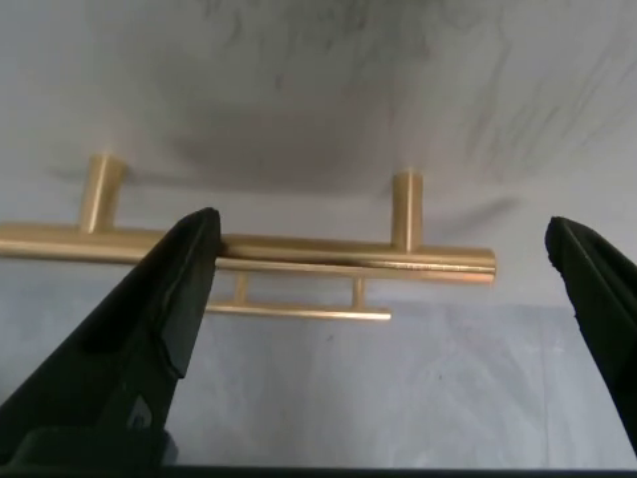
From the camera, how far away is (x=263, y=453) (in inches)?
18.60

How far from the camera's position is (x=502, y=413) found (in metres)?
0.48

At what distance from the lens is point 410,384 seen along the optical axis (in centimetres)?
48.8

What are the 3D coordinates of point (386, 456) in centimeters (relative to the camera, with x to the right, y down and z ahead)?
(7.6, 24.1, 47.4)

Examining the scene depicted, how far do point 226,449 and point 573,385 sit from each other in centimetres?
40.4

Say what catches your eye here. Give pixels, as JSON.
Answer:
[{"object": "rigid drawer handle", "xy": [329, 255]}]

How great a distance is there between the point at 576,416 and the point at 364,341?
0.26 meters

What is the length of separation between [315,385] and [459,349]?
0.17 m

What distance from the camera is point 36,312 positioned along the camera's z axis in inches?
19.76

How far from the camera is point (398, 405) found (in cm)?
48.4

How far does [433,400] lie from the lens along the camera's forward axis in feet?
1.59

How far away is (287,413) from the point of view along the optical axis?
1.580ft

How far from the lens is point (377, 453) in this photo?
0.47 metres

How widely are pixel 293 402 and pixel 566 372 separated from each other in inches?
12.64

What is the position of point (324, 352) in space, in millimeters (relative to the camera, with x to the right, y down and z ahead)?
(8, 129, 495)
